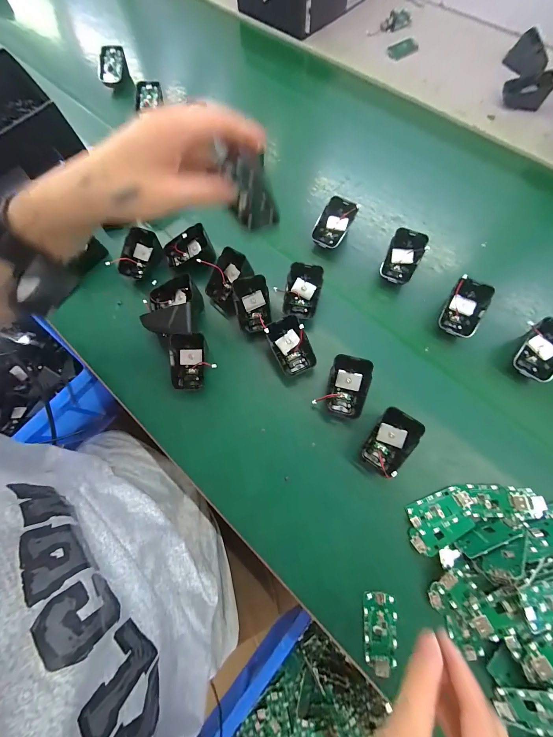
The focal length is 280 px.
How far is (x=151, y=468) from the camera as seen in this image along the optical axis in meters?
0.430

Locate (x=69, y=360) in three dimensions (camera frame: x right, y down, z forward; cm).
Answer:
(-39.9, -1.5, 54.7)

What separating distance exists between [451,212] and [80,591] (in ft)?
2.348

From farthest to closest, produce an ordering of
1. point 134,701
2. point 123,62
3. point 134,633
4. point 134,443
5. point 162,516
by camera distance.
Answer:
point 123,62 → point 134,443 → point 162,516 → point 134,633 → point 134,701

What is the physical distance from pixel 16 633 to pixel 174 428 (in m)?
0.202

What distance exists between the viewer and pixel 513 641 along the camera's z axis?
25.3 cm

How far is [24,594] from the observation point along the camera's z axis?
17.6 cm

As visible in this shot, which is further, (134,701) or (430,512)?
(430,512)

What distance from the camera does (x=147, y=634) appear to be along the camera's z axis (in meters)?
0.231

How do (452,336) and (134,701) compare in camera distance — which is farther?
(452,336)

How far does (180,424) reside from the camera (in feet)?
1.150

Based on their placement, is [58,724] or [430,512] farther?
[430,512]

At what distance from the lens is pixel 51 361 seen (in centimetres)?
54.2

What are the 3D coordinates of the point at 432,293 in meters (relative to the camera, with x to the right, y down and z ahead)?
(0.209, -0.101, 0.380)

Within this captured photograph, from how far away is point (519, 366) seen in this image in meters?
0.343

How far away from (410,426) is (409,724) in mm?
211

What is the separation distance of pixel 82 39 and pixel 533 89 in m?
1.594

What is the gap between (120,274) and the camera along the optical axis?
402 millimetres

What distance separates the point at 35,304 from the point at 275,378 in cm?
24.7

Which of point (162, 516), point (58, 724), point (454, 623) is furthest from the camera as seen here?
point (162, 516)

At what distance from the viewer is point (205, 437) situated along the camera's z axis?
0.353 metres

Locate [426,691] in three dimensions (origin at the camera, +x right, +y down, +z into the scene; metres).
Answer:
(0.101, 0.218, 0.191)

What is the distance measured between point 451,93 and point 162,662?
0.905 meters
